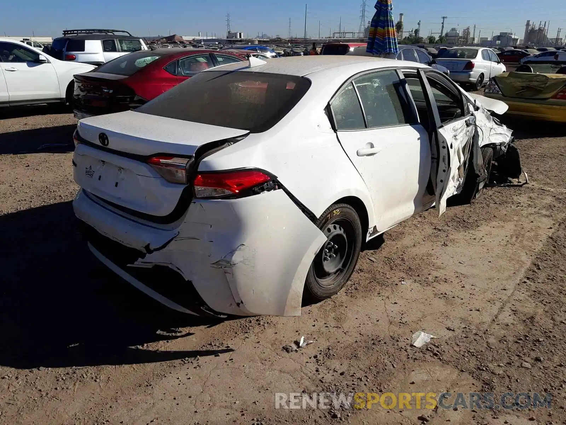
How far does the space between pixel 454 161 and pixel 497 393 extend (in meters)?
2.29

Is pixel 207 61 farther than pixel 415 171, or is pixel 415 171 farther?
pixel 207 61

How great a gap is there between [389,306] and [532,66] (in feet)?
38.0

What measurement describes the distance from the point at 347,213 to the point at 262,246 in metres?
0.88

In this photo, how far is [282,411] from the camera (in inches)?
99.3

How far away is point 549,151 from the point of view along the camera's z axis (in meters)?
8.17

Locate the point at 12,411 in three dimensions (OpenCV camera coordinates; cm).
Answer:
(-139, 102, 248)

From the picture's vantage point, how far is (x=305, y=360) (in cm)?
292

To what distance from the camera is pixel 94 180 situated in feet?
10.4

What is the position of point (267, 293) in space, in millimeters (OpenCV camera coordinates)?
(-89, 468, 2764)

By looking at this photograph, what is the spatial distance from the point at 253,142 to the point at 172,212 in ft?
2.02

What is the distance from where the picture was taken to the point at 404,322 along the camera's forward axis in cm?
332

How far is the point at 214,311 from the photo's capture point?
2781mm

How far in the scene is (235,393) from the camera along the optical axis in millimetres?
2643

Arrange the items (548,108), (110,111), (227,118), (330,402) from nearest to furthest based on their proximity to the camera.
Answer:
1. (330,402)
2. (227,118)
3. (110,111)
4. (548,108)

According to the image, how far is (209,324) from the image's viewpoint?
328cm

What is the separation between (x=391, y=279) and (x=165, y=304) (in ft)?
6.32

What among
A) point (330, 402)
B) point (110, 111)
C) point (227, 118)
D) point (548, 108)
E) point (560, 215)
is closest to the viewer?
point (330, 402)

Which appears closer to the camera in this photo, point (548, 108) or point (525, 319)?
point (525, 319)

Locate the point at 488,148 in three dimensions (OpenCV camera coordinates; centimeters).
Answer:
(243, -75, 566)

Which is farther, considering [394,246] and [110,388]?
[394,246]

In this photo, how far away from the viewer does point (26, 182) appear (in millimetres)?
5988

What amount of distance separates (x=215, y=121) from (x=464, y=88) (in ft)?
52.1
